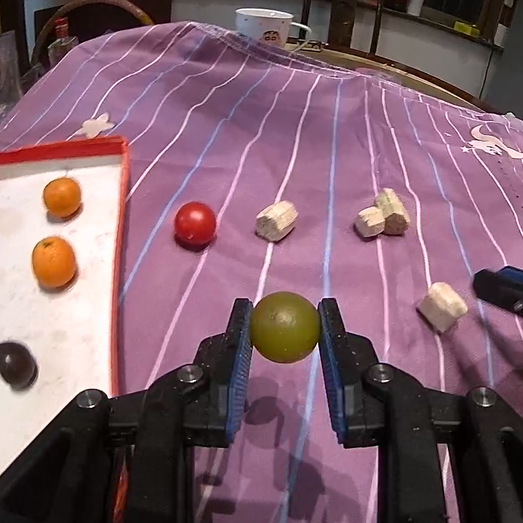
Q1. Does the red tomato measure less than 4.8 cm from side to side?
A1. yes

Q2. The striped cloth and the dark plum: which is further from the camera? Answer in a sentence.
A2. Between the striped cloth and the dark plum, the object deeper in the scene is the striped cloth.

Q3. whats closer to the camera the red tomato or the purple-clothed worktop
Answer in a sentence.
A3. Looking at the red tomato and the purple-clothed worktop, what sits nearer the lens is the red tomato.

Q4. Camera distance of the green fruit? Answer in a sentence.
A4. The estimated depth of the green fruit from the camera is 11.0 cm.

